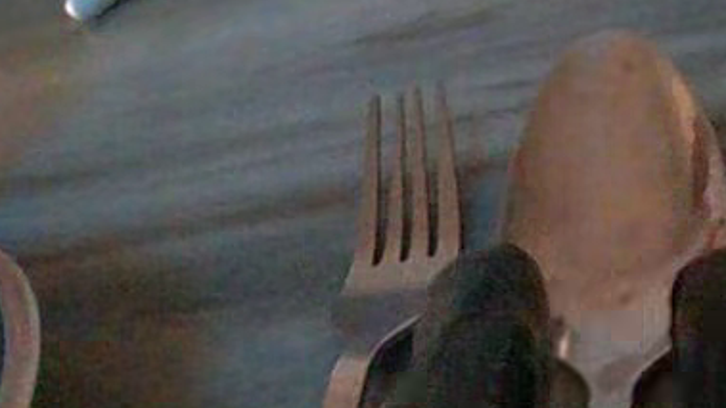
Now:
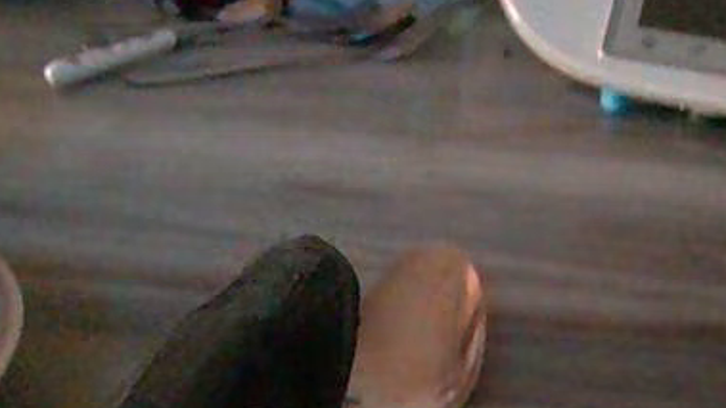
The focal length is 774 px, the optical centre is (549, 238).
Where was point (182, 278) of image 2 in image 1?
[273, 203]
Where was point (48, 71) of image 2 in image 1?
[70, 6]
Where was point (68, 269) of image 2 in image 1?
[136, 234]
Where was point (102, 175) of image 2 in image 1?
[154, 104]
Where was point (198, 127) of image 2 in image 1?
[247, 10]
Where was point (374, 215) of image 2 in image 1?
[490, 41]
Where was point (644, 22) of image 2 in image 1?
out of view
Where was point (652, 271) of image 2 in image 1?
out of view
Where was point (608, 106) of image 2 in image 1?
out of view
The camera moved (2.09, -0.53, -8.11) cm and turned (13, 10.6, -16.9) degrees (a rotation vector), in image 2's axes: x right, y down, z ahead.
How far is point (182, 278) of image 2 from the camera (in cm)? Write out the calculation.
In image 1: (273, 203)
Lens distortion: small
Without the rotation = (273, 203) rotated by (-13, -10.6, 16.9) degrees = (96, 273)
Parallax in x = 96 - 182 = -86 px
Pixels from centre = 96 - 549 = -453 px
Depth = (focal length * move right - pixels from centre * move ahead) / parallax = (774 * 2.09 - (-453) * (-8.11)) / (-86) = (1617.66 - 3673.83) / (-86) = -2056.17 / (-86) = 23.9 cm
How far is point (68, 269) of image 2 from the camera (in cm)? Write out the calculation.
In image 1: (136, 234)
Lens distortion: small
Without the rotation = (136, 234) rotated by (-13, -10.6, 16.9) degrees = (-78, 260)
Parallax in x = -78 - 68 = -146 px
Pixels from centre = -78 - 549 = -627 px
Depth = (focal length * move right - pixels from centre * move ahead) / parallax = (774 * 2.09 - (-627) * (-8.11)) / (-146) = (1617.66 - 5084.97) / (-146) = -3467.31 / (-146) = 23.7 cm
